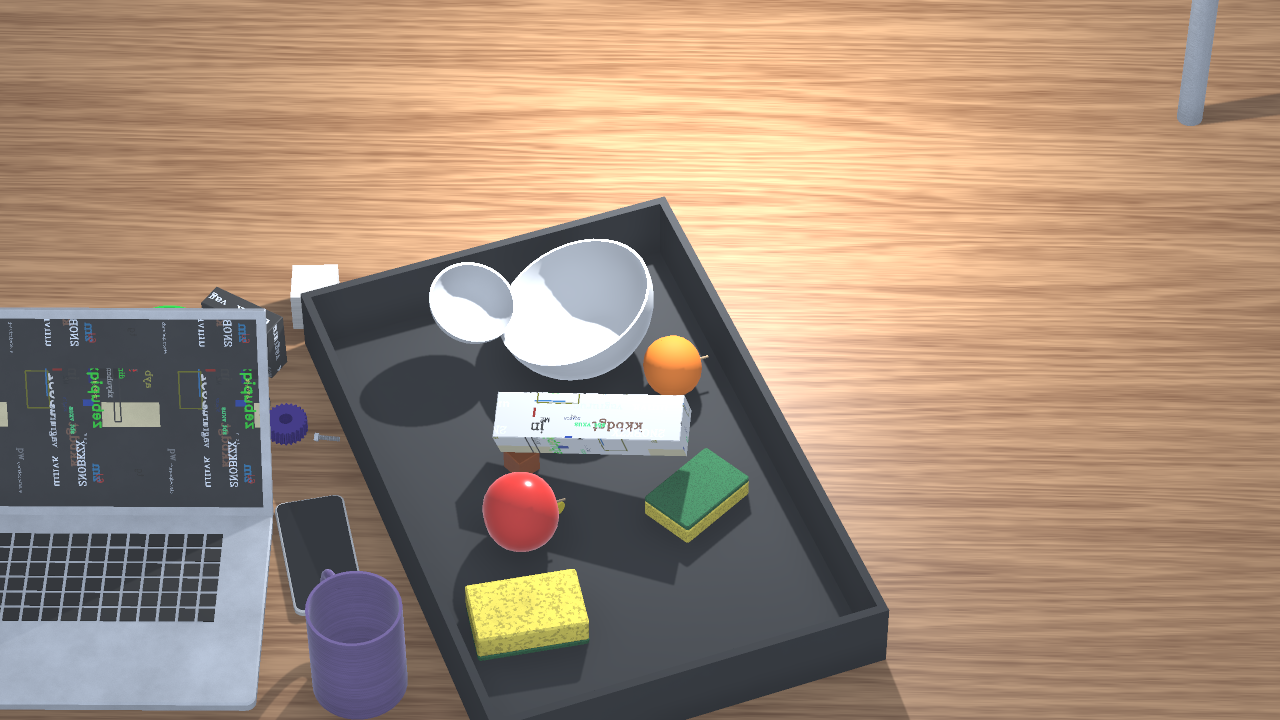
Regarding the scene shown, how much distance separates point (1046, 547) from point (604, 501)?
44.2 cm

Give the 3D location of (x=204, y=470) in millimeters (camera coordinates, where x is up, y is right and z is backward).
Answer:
(-109, -431, -3914)

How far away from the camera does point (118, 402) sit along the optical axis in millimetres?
3887

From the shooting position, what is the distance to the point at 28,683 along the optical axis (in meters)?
3.789

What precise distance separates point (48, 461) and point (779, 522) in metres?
0.727

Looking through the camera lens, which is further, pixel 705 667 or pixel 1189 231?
pixel 1189 231

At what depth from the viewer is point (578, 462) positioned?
399.2 centimetres

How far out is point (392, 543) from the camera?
12.872 feet

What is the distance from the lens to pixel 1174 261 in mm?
4188

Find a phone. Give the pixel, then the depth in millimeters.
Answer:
[314, 543], 3913 millimeters

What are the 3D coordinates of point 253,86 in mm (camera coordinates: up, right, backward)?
(303, -428, -4377)

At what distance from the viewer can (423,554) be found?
3816 mm

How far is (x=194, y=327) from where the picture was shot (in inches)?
151.80

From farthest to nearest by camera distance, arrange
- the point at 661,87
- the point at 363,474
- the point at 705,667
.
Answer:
the point at 661,87, the point at 363,474, the point at 705,667

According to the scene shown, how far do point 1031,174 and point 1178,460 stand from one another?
0.431m

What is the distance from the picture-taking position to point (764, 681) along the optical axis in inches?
148.61

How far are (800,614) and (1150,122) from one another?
31.71 inches

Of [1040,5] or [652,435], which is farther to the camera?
[1040,5]
